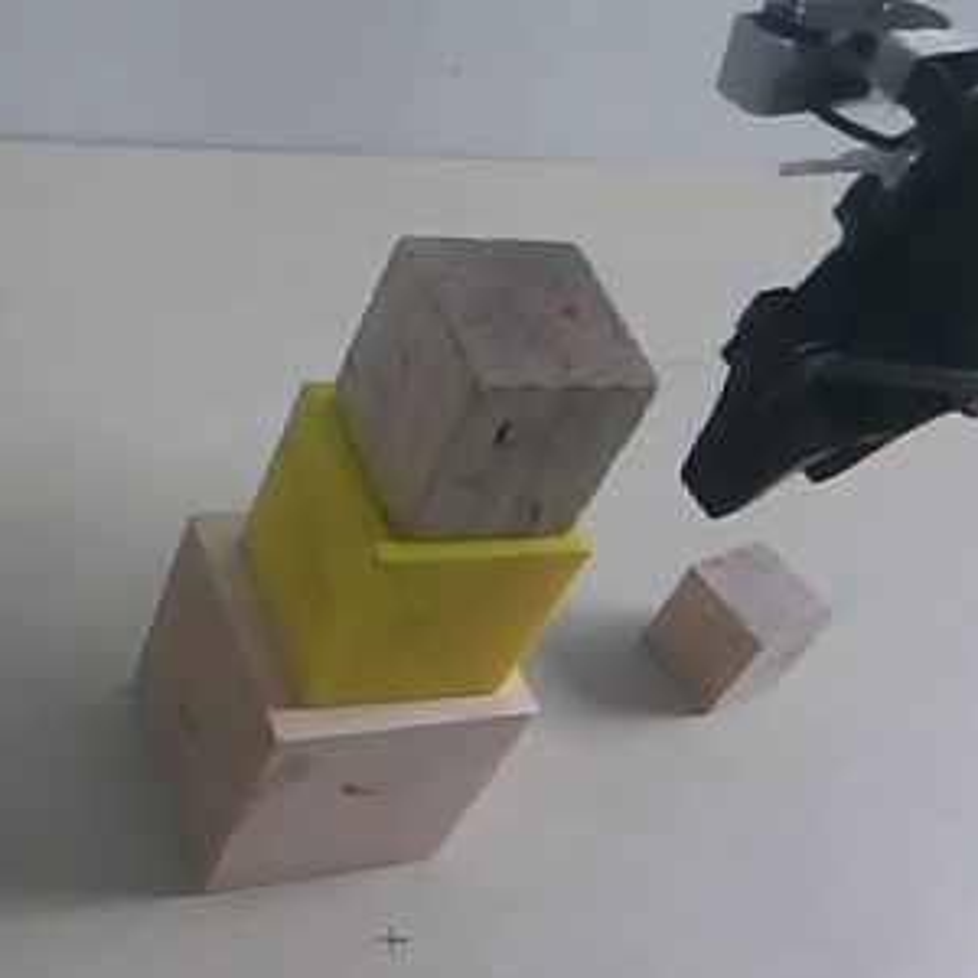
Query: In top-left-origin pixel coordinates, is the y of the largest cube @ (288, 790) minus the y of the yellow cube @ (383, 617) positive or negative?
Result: positive
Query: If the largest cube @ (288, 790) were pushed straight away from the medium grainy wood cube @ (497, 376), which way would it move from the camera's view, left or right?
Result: left
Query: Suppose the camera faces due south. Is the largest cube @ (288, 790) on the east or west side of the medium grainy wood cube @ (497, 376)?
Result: east
